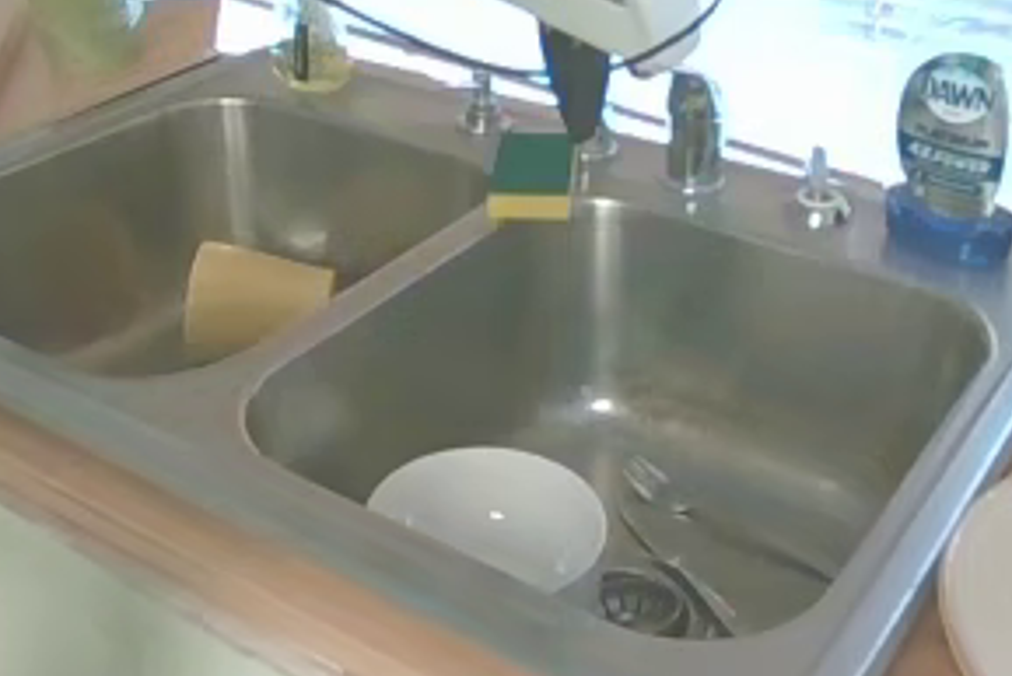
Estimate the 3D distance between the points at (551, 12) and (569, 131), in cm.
10.1
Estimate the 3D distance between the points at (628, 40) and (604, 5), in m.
0.03
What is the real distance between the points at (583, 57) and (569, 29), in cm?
2.5
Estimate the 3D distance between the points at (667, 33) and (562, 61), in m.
0.12
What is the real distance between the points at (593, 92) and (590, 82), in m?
0.01
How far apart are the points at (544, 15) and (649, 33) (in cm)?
10.4
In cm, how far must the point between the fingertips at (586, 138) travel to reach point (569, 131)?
1.6
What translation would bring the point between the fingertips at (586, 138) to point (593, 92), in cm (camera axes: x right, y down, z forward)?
0.3, -2.9, -3.6
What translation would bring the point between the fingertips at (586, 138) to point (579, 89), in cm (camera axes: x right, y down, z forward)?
-0.6, -3.1, -4.5
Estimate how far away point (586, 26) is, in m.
0.84
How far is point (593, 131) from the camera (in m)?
0.94
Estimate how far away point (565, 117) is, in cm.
93.1
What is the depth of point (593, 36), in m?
0.84
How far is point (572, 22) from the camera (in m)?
0.85
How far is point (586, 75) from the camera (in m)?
0.89
